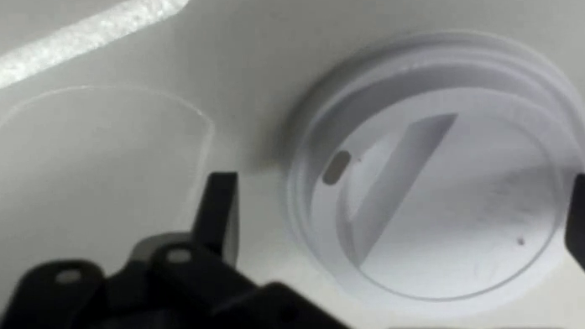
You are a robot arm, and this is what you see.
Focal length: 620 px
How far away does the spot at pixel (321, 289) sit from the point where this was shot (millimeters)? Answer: ~206 mm.
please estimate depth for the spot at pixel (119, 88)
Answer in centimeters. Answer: ~17.0 cm.
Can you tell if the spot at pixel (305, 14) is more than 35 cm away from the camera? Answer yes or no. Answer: No.
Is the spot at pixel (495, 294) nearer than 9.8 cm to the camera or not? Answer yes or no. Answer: No.
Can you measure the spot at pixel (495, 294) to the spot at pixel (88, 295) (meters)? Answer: ~0.129 m.
